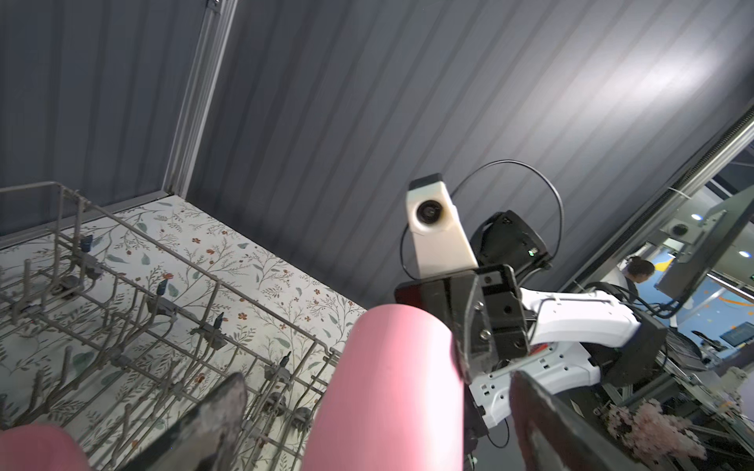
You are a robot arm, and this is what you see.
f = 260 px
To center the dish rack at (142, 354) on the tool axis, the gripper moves 12.1 in left and 7.9 in down.
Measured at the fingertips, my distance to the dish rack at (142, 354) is 16.3 in.
